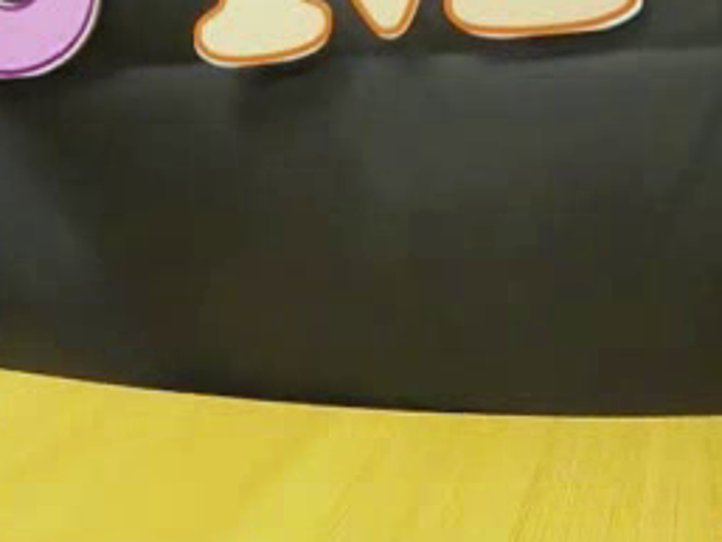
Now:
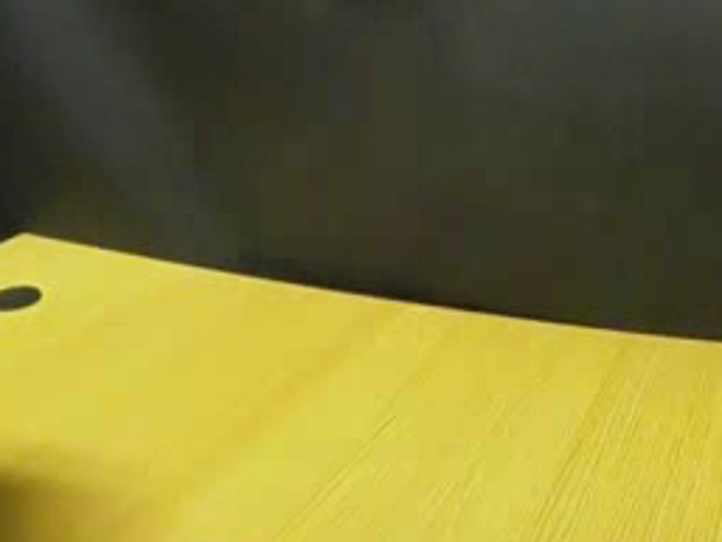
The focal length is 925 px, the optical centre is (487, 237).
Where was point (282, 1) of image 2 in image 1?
[189, 125]
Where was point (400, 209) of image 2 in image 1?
[323, 316]
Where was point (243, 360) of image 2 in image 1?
[191, 474]
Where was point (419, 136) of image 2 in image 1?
[335, 245]
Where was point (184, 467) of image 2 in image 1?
out of view
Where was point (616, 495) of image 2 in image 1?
out of view
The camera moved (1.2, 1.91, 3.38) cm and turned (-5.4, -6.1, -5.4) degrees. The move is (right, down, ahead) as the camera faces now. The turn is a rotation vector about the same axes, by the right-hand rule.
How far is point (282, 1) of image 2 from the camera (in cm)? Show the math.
Same point in image 1: (189, 125)
Lens distortion: too large to triangulate
Estimated depth ≈ 74.1 cm
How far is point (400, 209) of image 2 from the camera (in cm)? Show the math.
Same point in image 1: (323, 316)
Lens distortion: too large to triangulate
Estimated depth ≈ 77.8 cm
